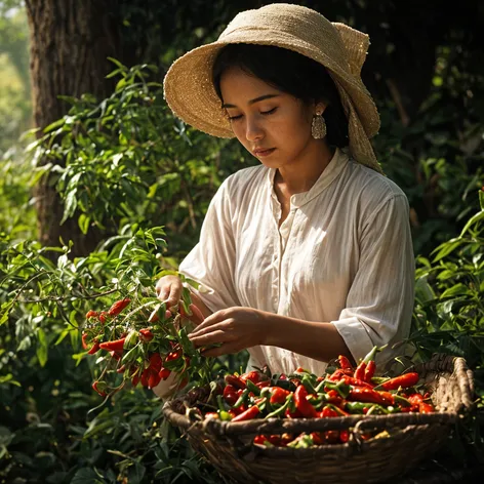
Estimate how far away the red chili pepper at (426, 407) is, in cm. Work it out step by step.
Endpoints: (417, 407), (433, 407)
Physical size: about 3.4 cm
Size in the image = 433 - 417 = 16 px
Focal length: about 910 px
Depth = focal length * physical size / size in the image = 910 * 3.4 / 16 = 193.4 cm
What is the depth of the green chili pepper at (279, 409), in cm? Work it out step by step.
Endpoints: (265, 418), (292, 392)
Physical size: about 7.5 cm
Size in the image = sqrt((292 - 265)^2 + (418 - 392)^2) = 37 px
Depth = focal length * physical size / size in the image = 910 * 7.5 / 37 = 184.5 cm
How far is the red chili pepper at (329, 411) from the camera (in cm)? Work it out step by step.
Endpoints: (318, 415), (339, 413)
Physical size: about 4.2 cm
Size in the image = sqrt((339 - 318)^2 + (415 - 413)^2) = 21 px
Depth = focal length * physical size / size in the image = 910 * 4.2 / 21 = 182.0 cm
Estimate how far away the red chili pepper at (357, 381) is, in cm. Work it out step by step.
Endpoints: (341, 378), (373, 386)
Physical size: about 7.3 cm
Size in the image = sqrt((373 - 341)^2 + (386 - 378)^2) = 33 px
Depth = focal length * physical size / size in the image = 910 * 7.3 / 33 = 201.3 cm
